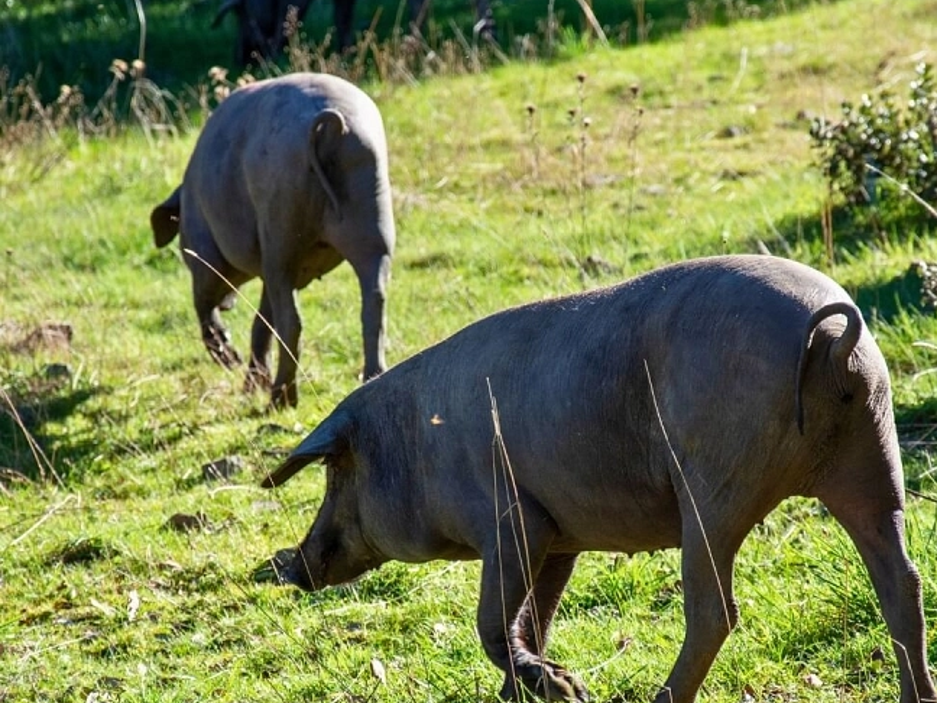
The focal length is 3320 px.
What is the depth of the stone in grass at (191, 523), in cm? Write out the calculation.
Edge pixels: (165, 524), (211, 524)
Real size ≈ 18.8 cm
Size in pixels = 211 - 165 = 46 px
Depth = focal length * real size / size in pixels = 3320 * 18.8 / 46 = 1356.9 cm
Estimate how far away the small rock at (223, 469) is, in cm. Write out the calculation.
Edge pixels: (202, 476), (244, 462)
Real size ≈ 19.7 cm
Size in pixels = sqrt((244 - 202)^2 + (476 - 462)^2) = 44 px
Depth = focal length * real size / size in pixels = 3320 * 19.7 / 44 = 1486.5 cm
